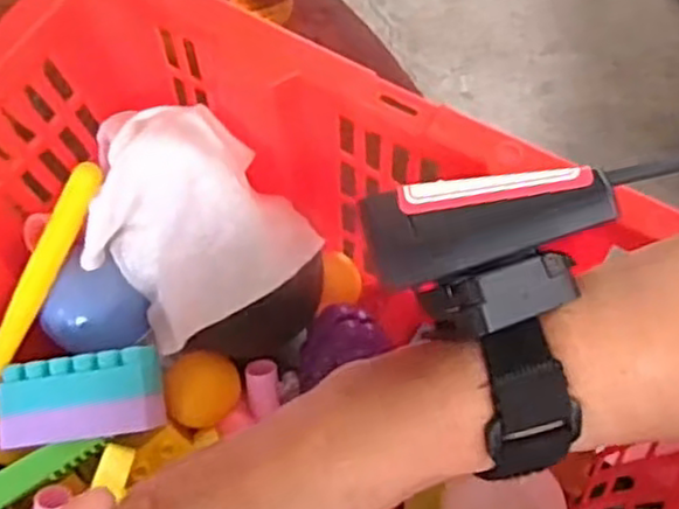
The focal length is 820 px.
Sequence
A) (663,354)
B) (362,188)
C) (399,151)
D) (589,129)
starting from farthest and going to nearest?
(589,129)
(362,188)
(399,151)
(663,354)

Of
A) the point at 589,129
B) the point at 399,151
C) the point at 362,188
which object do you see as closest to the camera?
the point at 399,151

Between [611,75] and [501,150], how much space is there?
2.880 ft

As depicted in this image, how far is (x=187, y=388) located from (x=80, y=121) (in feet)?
0.47

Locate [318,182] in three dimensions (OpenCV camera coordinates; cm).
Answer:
(-1.0, -3.6, 40.3)

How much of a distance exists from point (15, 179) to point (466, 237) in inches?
9.88

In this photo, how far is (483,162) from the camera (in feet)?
1.07

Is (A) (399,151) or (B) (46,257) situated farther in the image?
(B) (46,257)

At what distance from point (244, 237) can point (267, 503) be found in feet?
0.51

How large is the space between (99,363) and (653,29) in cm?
101.0

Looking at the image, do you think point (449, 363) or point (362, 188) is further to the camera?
point (362, 188)

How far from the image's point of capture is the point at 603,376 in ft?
0.75

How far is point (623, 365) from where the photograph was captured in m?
0.23

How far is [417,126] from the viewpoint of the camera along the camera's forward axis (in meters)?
0.34

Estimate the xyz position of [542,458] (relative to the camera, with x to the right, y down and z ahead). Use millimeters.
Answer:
(58, 59, 234)

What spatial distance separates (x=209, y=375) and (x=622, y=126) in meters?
0.88

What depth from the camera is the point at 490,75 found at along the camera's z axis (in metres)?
1.14

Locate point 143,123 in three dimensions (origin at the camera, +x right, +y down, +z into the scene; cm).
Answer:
(-9.1, -6.1, 38.4)

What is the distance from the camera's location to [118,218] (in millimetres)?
394

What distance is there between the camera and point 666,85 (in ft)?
3.67

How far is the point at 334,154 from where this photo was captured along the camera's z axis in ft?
1.25

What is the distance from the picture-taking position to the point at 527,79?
1.13 metres

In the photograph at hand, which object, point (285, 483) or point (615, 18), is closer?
point (285, 483)
